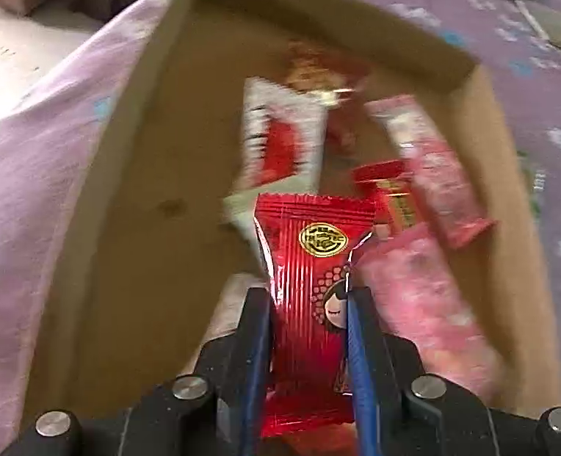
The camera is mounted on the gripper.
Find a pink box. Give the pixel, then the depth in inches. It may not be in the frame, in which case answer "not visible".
not visible
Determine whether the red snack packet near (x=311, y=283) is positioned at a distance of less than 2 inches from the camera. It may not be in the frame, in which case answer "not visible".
no
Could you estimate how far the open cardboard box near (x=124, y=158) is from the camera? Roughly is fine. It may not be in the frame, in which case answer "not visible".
about 7 inches
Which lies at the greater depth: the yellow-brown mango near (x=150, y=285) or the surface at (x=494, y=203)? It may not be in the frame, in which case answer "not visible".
not visible
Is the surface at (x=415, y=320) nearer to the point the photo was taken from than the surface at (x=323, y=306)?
no
